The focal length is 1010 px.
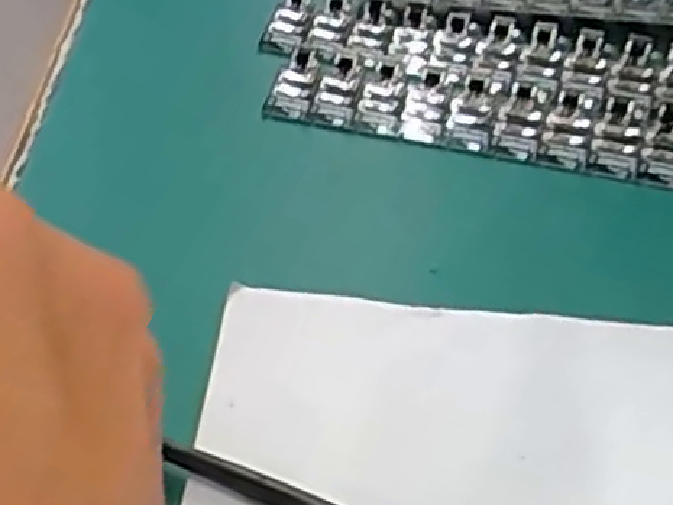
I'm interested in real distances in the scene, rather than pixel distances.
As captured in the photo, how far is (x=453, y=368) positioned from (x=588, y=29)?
0.105 m

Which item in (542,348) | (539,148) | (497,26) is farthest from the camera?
(497,26)

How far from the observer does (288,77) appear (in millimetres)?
256

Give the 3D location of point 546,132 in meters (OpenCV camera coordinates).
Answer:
(0.049, -0.028, 0.243)

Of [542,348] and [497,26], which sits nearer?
[542,348]

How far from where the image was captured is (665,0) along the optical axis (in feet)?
0.906

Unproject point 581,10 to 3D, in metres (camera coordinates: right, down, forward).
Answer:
(0.063, -0.063, 0.270)

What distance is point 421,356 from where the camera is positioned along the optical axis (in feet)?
0.687

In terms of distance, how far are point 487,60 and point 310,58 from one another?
0.045 m

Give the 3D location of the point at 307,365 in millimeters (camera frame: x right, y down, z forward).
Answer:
(-6, 24, 216)

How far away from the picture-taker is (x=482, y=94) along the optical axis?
0.820 feet

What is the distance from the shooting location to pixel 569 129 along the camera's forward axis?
24.2 cm

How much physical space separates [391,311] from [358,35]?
3.82 inches

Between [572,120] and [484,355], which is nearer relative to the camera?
[484,355]

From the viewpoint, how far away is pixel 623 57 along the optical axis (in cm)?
25.9

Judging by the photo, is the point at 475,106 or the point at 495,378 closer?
the point at 495,378

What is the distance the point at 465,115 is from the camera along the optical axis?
0.248 m

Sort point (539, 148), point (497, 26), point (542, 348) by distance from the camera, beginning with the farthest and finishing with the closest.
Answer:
1. point (497, 26)
2. point (539, 148)
3. point (542, 348)

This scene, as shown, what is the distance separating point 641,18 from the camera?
0.269 m

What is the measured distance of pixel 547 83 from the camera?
0.256 m

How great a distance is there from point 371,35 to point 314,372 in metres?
0.101

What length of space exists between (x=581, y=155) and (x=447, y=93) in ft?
0.117
